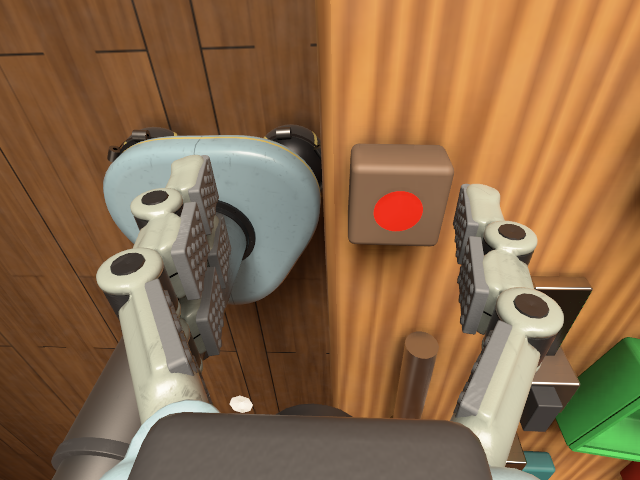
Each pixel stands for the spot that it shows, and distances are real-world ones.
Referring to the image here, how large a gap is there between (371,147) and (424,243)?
0.057m

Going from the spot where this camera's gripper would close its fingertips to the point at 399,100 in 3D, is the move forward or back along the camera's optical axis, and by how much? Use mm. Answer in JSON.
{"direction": "forward", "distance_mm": 37}

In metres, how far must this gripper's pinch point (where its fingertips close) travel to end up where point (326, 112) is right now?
0.072

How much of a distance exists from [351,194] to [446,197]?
4.5cm

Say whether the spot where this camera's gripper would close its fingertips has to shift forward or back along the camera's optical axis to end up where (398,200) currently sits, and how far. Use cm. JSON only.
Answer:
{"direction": "forward", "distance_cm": 3.8}

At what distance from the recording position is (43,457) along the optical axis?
8.330 feet

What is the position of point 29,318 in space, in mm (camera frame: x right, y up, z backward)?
(-1215, -328, -1592)

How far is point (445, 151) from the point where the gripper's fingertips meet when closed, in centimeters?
7.8

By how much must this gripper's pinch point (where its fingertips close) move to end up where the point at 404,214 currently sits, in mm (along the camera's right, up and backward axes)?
(36, 2, -43)

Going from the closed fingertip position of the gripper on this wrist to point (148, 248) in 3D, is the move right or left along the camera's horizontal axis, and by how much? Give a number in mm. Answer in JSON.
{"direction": "left", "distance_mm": 49}

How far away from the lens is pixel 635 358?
10.50 inches

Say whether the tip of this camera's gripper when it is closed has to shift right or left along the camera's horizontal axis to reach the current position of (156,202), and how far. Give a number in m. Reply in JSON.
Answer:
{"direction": "left", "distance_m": 0.054}

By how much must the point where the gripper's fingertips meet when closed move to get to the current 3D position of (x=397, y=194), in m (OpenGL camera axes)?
(0.031, 0.011, -0.036)

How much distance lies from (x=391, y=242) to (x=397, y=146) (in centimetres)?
4.9

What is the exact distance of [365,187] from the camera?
0.593 feet

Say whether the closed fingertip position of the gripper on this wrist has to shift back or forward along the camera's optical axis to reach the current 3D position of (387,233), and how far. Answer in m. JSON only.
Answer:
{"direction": "forward", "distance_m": 0.052}

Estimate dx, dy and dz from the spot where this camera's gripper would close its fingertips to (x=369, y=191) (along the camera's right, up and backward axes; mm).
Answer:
(17, 12, -37)

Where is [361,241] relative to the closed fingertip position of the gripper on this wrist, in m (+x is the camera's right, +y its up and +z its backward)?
(0.016, -0.012, -0.056)

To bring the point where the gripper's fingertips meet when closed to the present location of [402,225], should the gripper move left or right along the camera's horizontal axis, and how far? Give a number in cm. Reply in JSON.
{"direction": "right", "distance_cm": 3.5}

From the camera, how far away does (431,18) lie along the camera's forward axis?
0.160 metres
